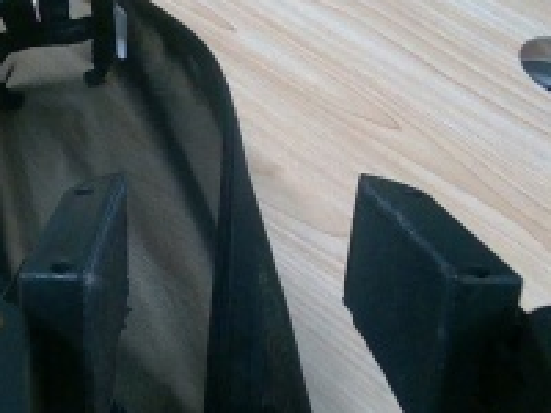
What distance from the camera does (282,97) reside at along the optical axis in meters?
0.289

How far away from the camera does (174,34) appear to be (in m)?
0.192

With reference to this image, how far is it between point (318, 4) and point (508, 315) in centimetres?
28.6

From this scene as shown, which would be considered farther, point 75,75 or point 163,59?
point 75,75

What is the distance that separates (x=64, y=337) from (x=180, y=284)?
0.501 feet

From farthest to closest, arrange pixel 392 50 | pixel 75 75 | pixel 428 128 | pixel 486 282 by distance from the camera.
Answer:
1. pixel 392 50
2. pixel 428 128
3. pixel 75 75
4. pixel 486 282

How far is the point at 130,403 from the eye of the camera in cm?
19.4

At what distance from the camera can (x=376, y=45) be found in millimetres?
322

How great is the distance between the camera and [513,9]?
360 millimetres

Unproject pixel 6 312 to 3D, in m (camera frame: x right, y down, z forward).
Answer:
(-0.032, 0.013, 0.067)

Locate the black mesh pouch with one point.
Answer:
(53, 183)

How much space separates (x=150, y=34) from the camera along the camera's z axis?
0.223 metres

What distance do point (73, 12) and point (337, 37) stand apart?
0.465 ft

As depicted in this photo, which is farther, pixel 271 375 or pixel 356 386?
pixel 356 386

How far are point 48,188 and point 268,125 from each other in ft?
0.338

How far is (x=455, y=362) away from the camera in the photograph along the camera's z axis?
0.080m

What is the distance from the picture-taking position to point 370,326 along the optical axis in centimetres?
9.8

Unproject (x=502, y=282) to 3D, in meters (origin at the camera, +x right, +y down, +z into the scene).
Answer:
(0.027, 0.009, 0.077)
